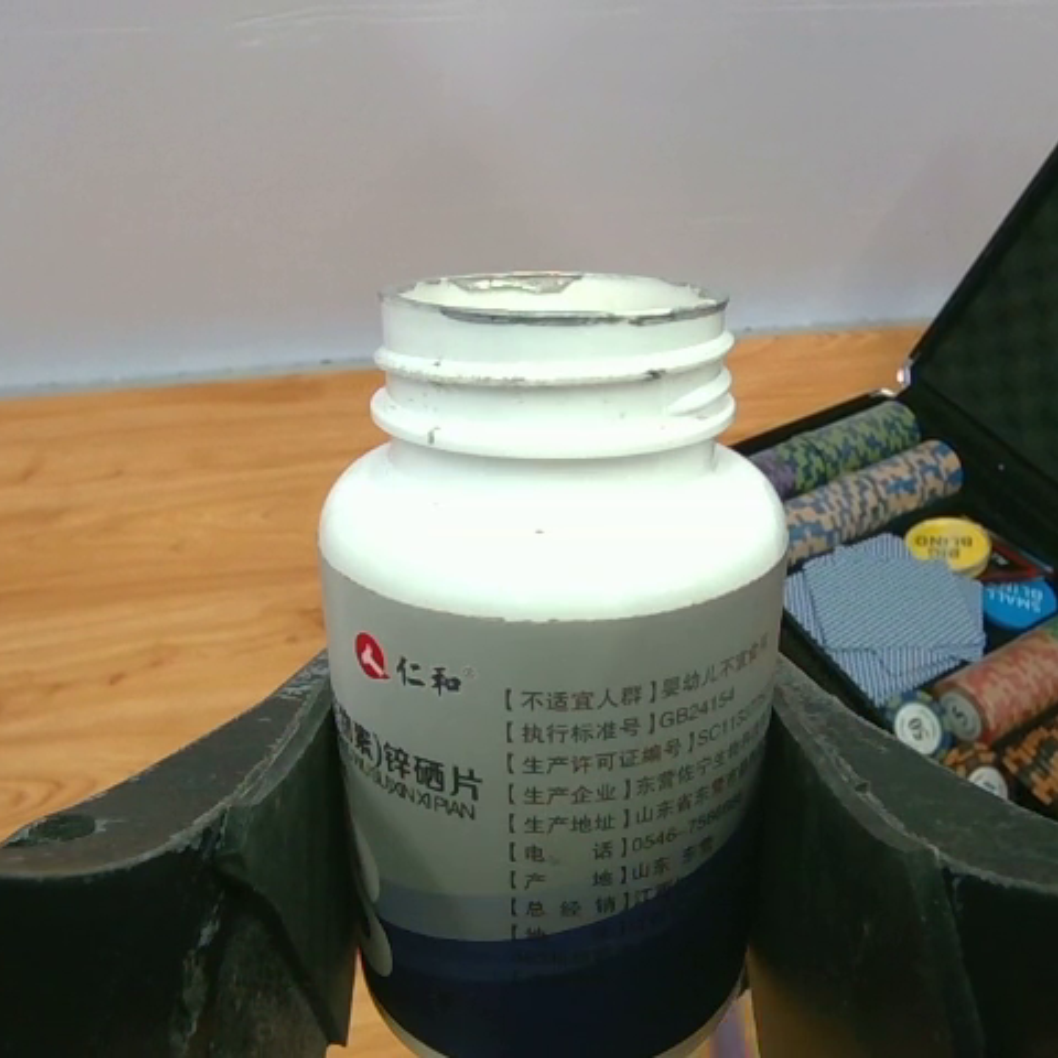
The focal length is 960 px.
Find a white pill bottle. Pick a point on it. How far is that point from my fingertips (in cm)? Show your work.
Where the fingertips would meet: at (559, 650), depth ~ 14.9 cm
White pill bottle: at (554, 530), depth ~ 8.3 cm
Ahead = object depth - fingertip depth = 8.3 - 14.9 = -6.6 cm
Right of the fingertips ~ 0.0 cm
Down from the fingertips ~ -1.8 cm
Distance = sqrt(ahead**2 + right**2 + down**2) = sqrt((-6.6)**2 + 0.0**2 + (-1.8)**2) = 6.8 cm
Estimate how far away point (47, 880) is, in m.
0.047
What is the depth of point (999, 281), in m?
0.620
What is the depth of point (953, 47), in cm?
65.5
